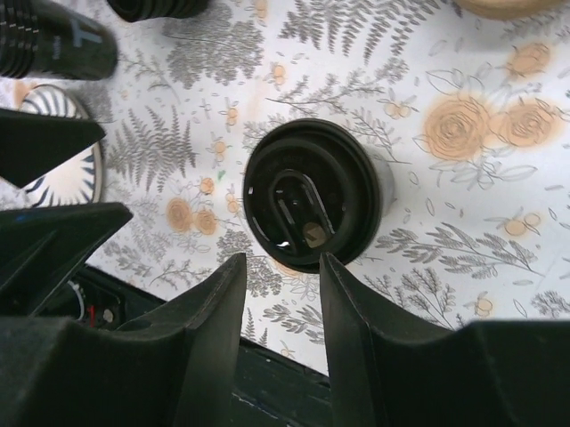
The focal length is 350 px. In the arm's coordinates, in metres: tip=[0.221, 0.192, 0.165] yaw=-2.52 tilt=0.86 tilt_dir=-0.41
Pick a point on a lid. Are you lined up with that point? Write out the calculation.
Lid: pixel (313, 197)
Going straight down, the gripper lands at: (329, 240)
Offset right in the picture ≈ -0.008 m
Offset up in the picture ≈ 0.023 m
Picture right, in the arm's axes = (cos(yaw), sin(yaw)) = (cos(-2.52), sin(-2.52)) = (-0.813, -0.582)
Picture up, in the arm's axes = (-sin(yaw), cos(yaw)) = (0.582, -0.813)
Move = offset right × picture right + offset up × picture up = -0.008 × (-0.813, -0.582) + 0.023 × (0.582, -0.813) = (0.020, -0.014) m
Goal = tip + move = (0.221, 0.192) + (0.020, -0.014) = (0.241, 0.178) m
Length of the move = √(0.020² + (-0.014)²) = 0.024 m
Lined up (within 0.02 m)? 0.024 ≥ 0.02, so no
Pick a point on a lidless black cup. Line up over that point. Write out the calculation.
Lidless black cup: pixel (60, 44)
Going straight down, the gripper lands at: (329, 240)
Offset right in the picture ≈ -0.304 m
Offset up in the picture ≈ 0.156 m
Picture right, in the arm's axes = (cos(yaw), sin(yaw)) = (cos(-2.52), sin(-2.52)) = (-0.813, -0.582)
Picture up, in the arm's axes = (-sin(yaw), cos(yaw)) = (0.582, -0.813)
Move = offset right × picture right + offset up × picture up = -0.304 × (-0.813, -0.582) + 0.156 × (0.582, -0.813) = (0.338, 0.050) m
Goal = tip + move = (0.221, 0.192) + (0.338, 0.050) = (0.559, 0.242) m
Length of the move = √(0.338² + 0.050²) = 0.342 m
Lined up to begin with (within 0.02 m)? 0.342 ≥ 0.02, so no
